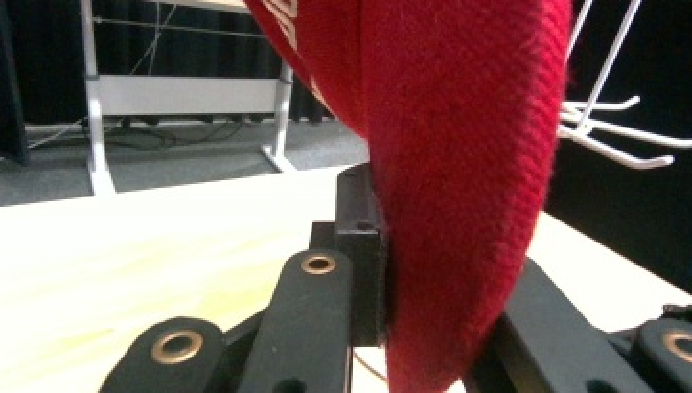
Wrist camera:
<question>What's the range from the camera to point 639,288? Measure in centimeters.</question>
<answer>48.3</answer>
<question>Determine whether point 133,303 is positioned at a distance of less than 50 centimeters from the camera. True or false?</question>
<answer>True.</answer>
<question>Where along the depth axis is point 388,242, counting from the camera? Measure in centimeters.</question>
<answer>8.5</answer>
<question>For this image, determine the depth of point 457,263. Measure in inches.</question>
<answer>2.5</answer>
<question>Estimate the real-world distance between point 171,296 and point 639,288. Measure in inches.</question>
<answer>19.9</answer>
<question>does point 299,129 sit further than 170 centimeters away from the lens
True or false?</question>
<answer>True.</answer>
